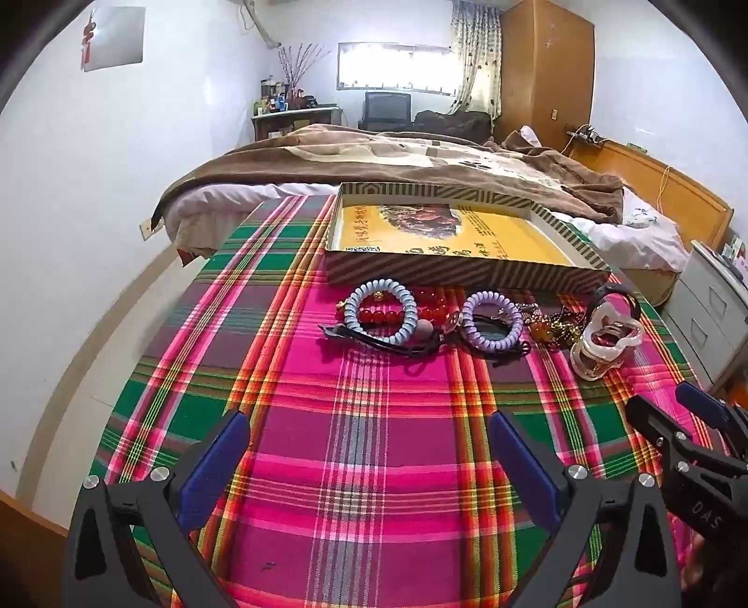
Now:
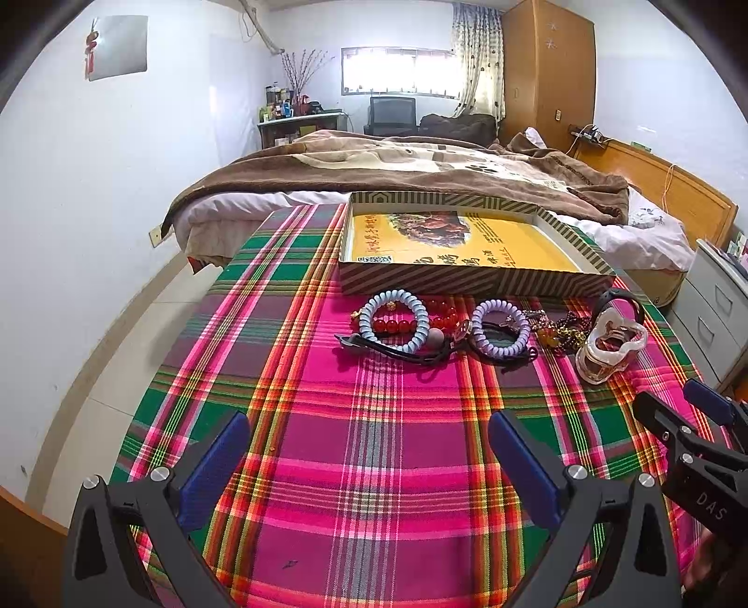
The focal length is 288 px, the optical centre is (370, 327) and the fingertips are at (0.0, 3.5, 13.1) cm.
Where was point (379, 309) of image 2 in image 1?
[365, 299]
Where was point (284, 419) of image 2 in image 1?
[264, 413]
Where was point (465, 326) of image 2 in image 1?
[456, 318]
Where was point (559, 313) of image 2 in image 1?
[552, 308]
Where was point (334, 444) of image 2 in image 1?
[315, 439]
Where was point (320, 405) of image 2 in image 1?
[302, 398]
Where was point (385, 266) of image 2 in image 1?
[374, 255]
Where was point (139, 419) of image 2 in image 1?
[118, 411]
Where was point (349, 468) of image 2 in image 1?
[331, 465]
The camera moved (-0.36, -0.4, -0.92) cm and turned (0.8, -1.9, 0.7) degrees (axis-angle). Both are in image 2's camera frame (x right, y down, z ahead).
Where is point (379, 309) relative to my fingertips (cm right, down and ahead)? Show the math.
In image 1: (365, 299)
Lens distortion: small
Corrected for the turn = (365, 299) rotated by (-0.8, 1.9, -0.7) degrees = (374, 303)
Disparity in y = 303 - 309 = -6 px, too small to triangulate
Depth ≈ 25.3 cm
Right of the camera = (x - centre x) * depth / focal length = (379 - 370) * 25.3 / 288 = 0.8 cm
Down from the camera = (y - centre y) * depth / focal length = (309 - 327) * 25.3 / 288 = -1.6 cm
Offset = (right, down, depth) - fingertips = (0.8, -1.6, 25.3) - (0.0, 3.5, 13.1) = (0.8, -5.1, 12.2) cm
Is that point where the fingertips would close? no
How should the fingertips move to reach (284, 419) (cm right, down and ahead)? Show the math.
In image 1: (264, 413)
Lens distortion: small
Corrected for the turn = (264, 413) rotated by (-0.8, 1.9, -0.7) degrees = (275, 418)
Disparity in x = 275 - 284 = -9 px, too small to triangulate
Depth ≈ 16.9 cm
Right of the camera ≈ -5.4 cm
Down from the camera ≈ 5.8 cm
Offset = (right, down, depth) - fingertips = (-5.4, 5.8, 16.9) - (0.0, 3.5, 13.1) = (-5.4, 2.3, 3.8) cm
Is that point where the fingertips would close? no
